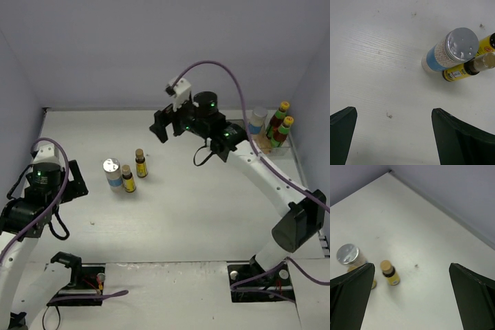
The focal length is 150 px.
- the white silver-lidded jar @ x=452, y=51 side relative to gripper (left/right): right
- viewer distance to the white silver-lidded jar @ x=452, y=51 (millimetres): 238
